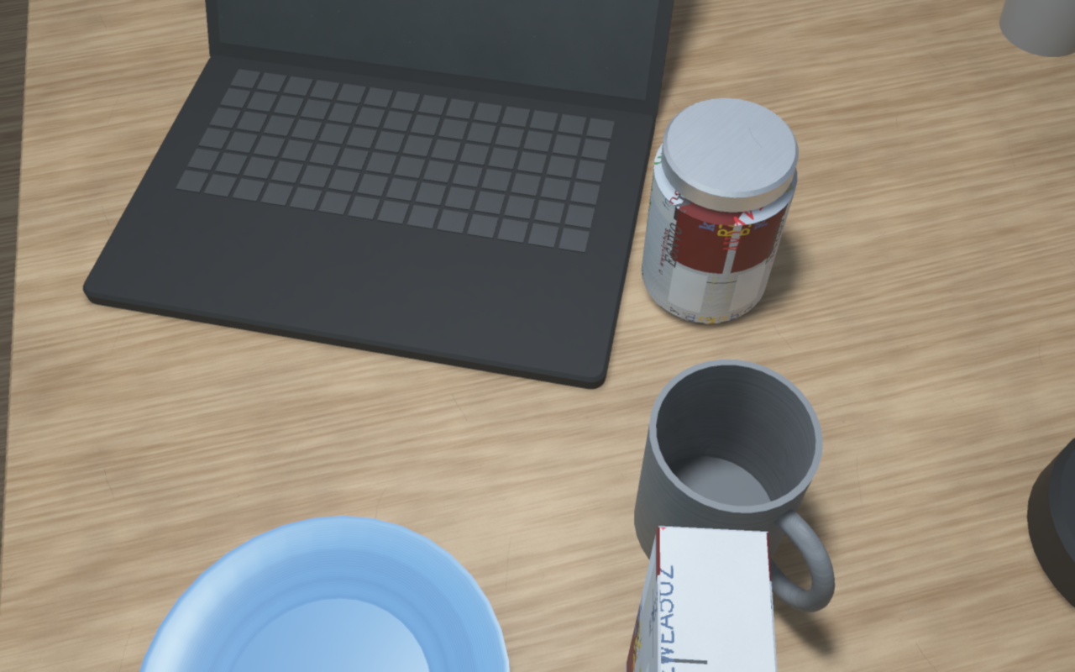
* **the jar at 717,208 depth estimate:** 19.8 inches.
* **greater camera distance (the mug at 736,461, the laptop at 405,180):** The laptop.
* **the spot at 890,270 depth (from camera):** 24.0 inches.
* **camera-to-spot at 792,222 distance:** 24.9 inches.
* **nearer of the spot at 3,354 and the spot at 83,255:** The spot at 83,255.
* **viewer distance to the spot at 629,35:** 25.4 inches.
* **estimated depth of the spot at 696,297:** 22.2 inches.
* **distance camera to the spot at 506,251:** 23.9 inches.
